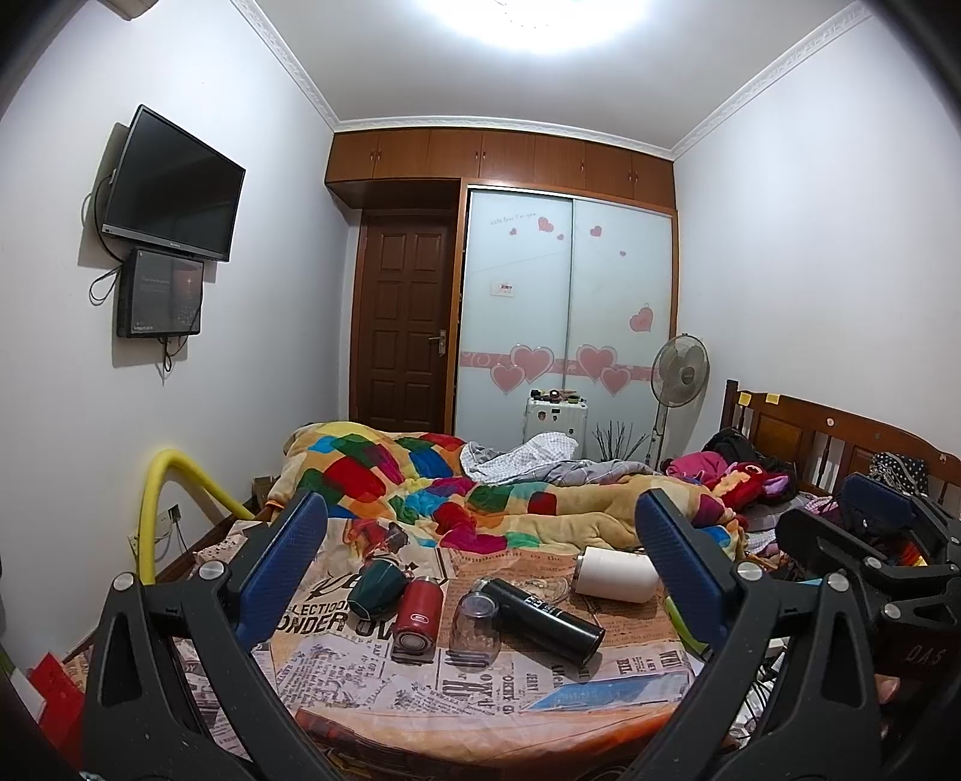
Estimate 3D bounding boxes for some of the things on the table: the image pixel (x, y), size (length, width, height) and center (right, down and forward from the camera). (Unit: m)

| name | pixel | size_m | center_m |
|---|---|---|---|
| red tumbler | [415, 629] | [0.107, 0.056, 0.059] | [-0.086, 0.331, 0.460] |

